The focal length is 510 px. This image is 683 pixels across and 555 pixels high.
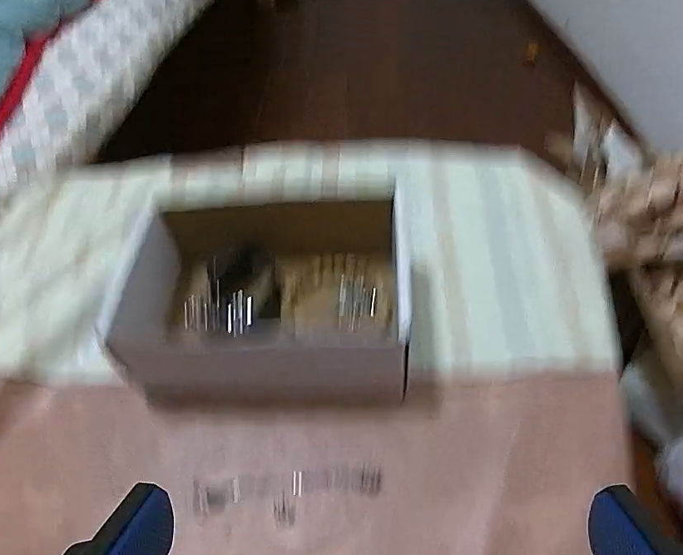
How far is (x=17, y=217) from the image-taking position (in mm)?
473

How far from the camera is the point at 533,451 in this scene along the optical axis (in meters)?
0.28

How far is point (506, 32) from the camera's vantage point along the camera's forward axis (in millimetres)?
1722

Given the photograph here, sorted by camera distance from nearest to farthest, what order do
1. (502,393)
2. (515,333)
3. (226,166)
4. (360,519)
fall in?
(360,519) → (502,393) → (515,333) → (226,166)

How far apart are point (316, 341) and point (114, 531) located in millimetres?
191

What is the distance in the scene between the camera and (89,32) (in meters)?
0.77

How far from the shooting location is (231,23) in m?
1.95

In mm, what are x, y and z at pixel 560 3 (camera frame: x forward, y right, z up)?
(1512, 739, 996)

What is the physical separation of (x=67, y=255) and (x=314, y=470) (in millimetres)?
306

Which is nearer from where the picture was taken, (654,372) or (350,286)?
(350,286)

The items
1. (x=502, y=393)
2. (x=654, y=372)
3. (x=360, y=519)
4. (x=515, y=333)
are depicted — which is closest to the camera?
(x=360, y=519)

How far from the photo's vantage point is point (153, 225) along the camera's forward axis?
34.8 cm

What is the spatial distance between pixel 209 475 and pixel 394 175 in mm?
296

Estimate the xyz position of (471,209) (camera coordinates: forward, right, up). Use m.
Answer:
(0.414, 0.106, 0.058)

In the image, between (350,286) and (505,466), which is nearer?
(505,466)

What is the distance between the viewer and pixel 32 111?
0.61 m

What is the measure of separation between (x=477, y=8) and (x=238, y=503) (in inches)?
85.03

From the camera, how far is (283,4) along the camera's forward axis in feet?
6.74

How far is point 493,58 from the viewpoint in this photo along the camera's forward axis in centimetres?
157.2

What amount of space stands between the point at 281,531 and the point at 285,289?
174 mm

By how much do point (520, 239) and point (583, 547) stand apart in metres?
0.24

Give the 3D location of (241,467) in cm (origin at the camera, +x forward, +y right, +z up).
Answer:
(29.1, -6.2, -11.3)

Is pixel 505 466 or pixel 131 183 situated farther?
pixel 131 183
